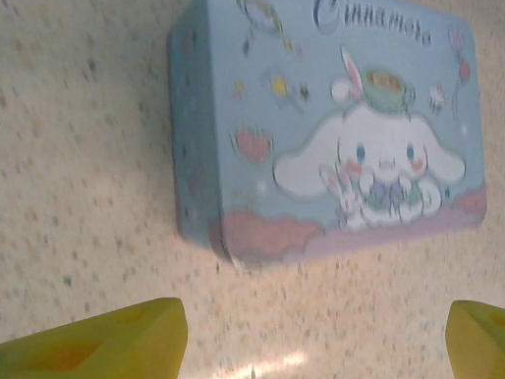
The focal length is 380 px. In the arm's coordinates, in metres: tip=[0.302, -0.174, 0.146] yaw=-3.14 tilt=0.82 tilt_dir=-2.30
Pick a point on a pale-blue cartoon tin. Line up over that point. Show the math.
Pale-blue cartoon tin: pixel (326, 110)
Where the gripper would land: (169, 262)
Offset right in the picture ≈ 0.047 m
Offset up in the picture ≈ 0.073 m
Picture right, in the arm's axes = (cos(yaw), sin(yaw)) = (cos(-3.14), sin(-3.14)) = (-1.000, -0.002)
Picture up, in the arm's axes = (-sin(yaw), cos(yaw)) = (0.002, -1.000)
Move = offset right × picture right + offset up × picture up = 0.047 × (-1.000, -0.002) + 0.073 × (0.002, -1.000) = (-0.047, -0.073) m
New position = tip + move = (0.302, -0.174) + (-0.047, -0.073) = (0.255, -0.247) m
Distance to move = √((-0.047)² + (-0.073)²) = 0.087 m
Already lined up (within 0.02 m)? 0.087 ≥ 0.02, so no
